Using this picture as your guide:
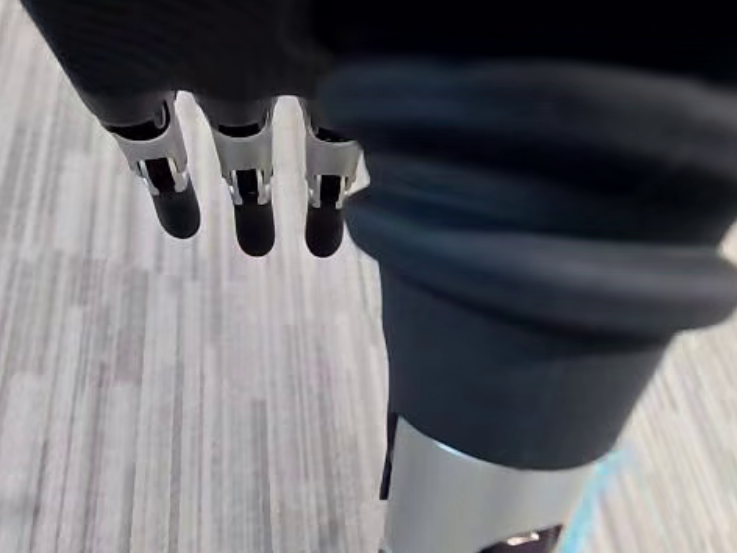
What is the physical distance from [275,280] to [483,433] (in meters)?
0.66

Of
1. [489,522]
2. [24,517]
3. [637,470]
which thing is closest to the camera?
[489,522]

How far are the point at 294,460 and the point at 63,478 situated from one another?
26.2cm

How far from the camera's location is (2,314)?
50.4cm

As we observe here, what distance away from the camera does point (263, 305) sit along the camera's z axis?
0.68 metres

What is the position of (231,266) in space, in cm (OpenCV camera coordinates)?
(-20.1, -1.4, 68.2)

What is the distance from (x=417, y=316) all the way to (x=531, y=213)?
0.070ft

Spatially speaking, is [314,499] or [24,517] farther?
[314,499]

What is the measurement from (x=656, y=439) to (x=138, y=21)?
113.2 cm

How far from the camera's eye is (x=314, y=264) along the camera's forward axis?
766 mm

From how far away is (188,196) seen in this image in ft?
0.57

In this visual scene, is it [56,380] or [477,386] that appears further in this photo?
[56,380]

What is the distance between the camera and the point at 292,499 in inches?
22.63

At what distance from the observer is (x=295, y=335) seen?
687mm

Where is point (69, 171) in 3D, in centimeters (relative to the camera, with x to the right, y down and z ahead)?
(-39.9, -13.9, 62.2)

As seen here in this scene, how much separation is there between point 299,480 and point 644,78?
0.62 metres

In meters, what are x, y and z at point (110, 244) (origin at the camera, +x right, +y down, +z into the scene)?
(-0.338, -0.041, 0.604)

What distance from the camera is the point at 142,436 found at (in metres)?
0.52

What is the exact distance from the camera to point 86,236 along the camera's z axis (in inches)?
23.33

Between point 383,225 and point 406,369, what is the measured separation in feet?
0.08

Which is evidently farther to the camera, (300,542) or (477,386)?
(300,542)

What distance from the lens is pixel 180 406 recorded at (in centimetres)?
55.6

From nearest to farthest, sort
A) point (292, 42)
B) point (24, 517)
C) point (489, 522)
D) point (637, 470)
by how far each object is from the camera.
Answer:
point (292, 42), point (489, 522), point (24, 517), point (637, 470)
